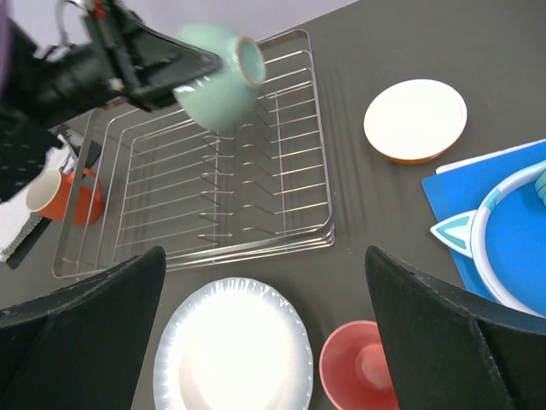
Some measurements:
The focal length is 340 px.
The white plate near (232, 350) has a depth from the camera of 42.2 centimetres.
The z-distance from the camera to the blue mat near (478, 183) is 39.8 centimetres.
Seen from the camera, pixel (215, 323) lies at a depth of 43.8 centimetres.
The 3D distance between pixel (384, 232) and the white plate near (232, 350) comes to 24.3 centimetres.
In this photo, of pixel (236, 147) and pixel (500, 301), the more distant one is pixel (236, 147).
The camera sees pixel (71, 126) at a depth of 80.5 centimetres.
